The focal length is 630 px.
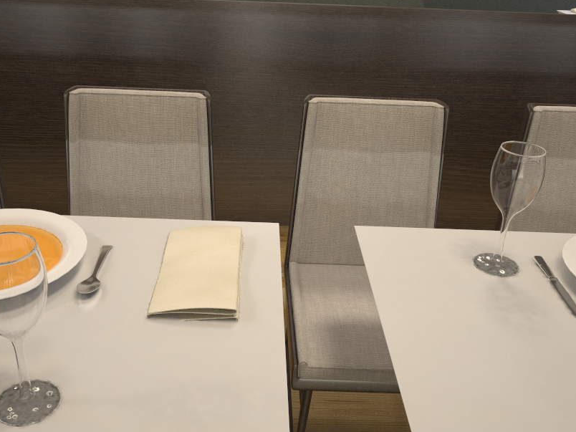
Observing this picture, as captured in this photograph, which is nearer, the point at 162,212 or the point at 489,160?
the point at 162,212

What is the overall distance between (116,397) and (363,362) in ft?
2.17

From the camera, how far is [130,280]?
107 centimetres

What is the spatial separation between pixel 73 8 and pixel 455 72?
1552 mm

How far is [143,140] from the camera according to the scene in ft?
5.22

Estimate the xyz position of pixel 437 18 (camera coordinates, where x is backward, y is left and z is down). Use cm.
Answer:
(-253, -59, -78)

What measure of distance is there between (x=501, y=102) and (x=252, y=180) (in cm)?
110

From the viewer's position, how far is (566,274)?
118 cm

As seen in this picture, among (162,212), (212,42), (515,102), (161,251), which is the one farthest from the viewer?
(515,102)

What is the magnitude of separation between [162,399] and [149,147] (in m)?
0.90

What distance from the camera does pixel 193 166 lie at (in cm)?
163

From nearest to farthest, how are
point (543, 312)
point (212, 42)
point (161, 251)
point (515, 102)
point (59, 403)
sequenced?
1. point (59, 403)
2. point (543, 312)
3. point (161, 251)
4. point (212, 42)
5. point (515, 102)

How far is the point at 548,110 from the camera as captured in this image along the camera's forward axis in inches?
63.9

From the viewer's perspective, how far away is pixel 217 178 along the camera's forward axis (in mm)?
2804

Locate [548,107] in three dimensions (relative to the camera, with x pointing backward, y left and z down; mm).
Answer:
(-1630, -655, -273)

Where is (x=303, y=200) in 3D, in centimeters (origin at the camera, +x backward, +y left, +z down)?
(-167, -4, -4)

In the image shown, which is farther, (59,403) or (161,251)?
(161,251)

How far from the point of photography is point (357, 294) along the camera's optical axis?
1.60 metres

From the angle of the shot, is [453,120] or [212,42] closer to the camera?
[212,42]

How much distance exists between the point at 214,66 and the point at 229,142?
33 centimetres

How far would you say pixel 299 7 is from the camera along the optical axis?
249 cm

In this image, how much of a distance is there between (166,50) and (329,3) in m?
0.69

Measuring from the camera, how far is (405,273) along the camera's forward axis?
1.15 m
